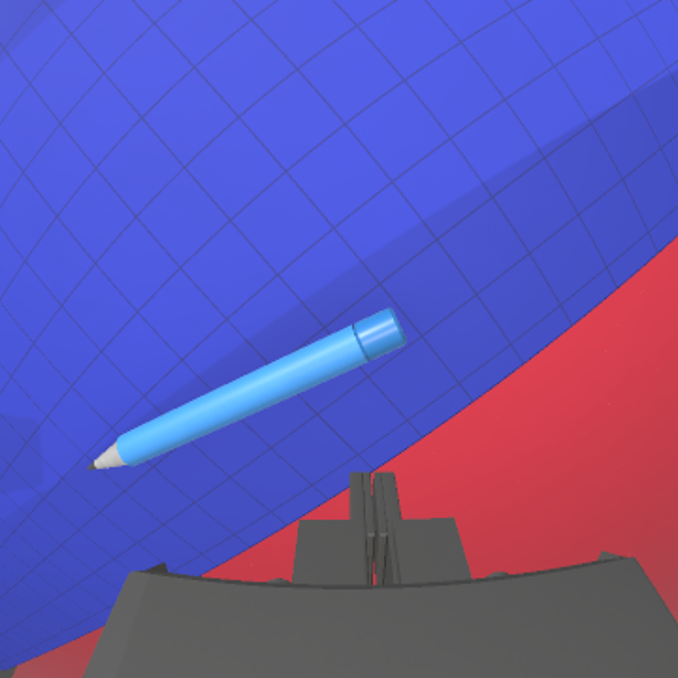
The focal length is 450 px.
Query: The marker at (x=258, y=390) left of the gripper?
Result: Yes.
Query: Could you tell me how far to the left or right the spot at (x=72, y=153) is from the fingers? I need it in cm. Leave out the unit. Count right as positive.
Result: -9.8
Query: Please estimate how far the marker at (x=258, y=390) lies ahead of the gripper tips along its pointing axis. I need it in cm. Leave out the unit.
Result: 3.2
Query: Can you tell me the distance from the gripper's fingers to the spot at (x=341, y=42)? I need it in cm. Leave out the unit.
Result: 13.3
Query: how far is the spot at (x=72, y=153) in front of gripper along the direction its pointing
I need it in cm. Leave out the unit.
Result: 4.2
